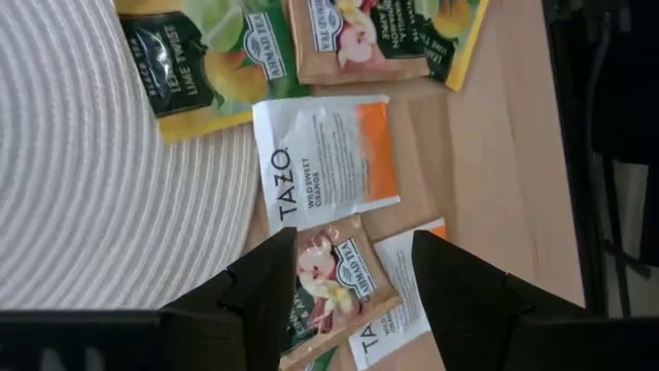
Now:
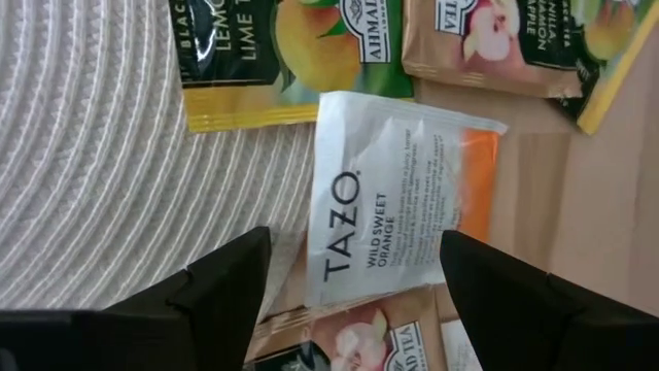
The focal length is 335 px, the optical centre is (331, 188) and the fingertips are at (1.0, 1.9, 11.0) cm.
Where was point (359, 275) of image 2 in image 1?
[305, 213]
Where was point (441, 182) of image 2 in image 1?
[346, 143]
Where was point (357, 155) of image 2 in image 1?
[283, 137]
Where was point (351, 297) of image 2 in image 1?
[303, 229]
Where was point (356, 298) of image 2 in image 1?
[307, 229]
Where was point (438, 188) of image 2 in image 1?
[344, 147]
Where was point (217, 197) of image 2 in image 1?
[192, 183]
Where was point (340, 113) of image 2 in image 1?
[266, 114]
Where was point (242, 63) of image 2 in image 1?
[189, 97]
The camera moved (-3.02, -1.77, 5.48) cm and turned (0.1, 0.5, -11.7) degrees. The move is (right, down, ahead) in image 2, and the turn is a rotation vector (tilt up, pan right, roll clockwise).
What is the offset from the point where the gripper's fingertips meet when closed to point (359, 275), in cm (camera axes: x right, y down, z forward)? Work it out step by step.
Match in image 1: (305, 213)
Lens distortion: small
Without the rotation = (305, 213) rotated by (-0.1, -0.5, 11.7) degrees = (297, 208)
Shift in y = 208 - 275 = -67 px
Pixels from centre = 208 - 188 = 20 px
Depth = (focal length * move down - pixels from centre * move ahead) / shift = (335 * (-1.77) - 20 * 5.48) / (-67) = (-592.95 - 109.6) / (-67) = -702.55 / (-67) = 10.5 cm
Right of the camera = (x - centre x) * depth / focal length = (359 - 331) * 10.5 / 335 = 0.9 cm
Down from the camera = (y - centre y) * depth / focal length = (275 - 188) * 10.5 / 335 = 2.7 cm
From the fingertips = (right, down, depth) - fingertips = (0.9, 2.7, 10.5) - (1.0, 1.9, 11.0) = (-0.1, 0.8, -0.5) cm
Between the fingers? yes
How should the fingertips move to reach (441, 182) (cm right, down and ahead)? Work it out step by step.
Match in image 1: (346, 143)
Lens distortion: small
Without the rotation = (346, 143) rotated by (-0.1, -0.5, 11.7) degrees = (352, 147)
Shift in x = 352 - 441 = -89 px
Pixels from centre = 352 - 331 = 21 px
Depth = (focal length * move right - pixels from centre * move ahead) / shift = (335 * (-3.02) - 21 * 5.48) / (-89) = (-1011.7 - 115.08) / (-89) = -1126.78 / (-89) = 12.7 cm
Right of the camera = (x - centre x) * depth / focal length = (441 - 331) * 12.7 / 335 = 4.2 cm
Down from the camera = (y - centre y) * depth / focal length = (182 - 188) * 12.7 / 335 = -0.2 cm
From the fingertips = (right, down, depth) - fingertips = (4.2, -0.2, 12.7) - (1.0, 1.9, 11.0) = (3.2, -2.1, 1.7) cm
Between the fingers? no
